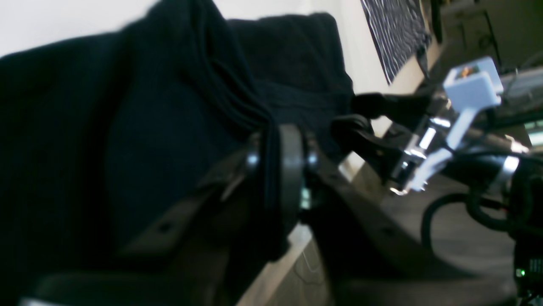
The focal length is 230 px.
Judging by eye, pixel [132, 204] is 12.8 cm from the camera.
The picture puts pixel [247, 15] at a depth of 24.0 cm.
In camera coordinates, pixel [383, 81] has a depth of 48.5 cm.
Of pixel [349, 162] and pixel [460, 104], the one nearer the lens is pixel [460, 104].
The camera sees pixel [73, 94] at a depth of 12.1 cm.
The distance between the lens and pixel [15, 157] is 10.2 cm.
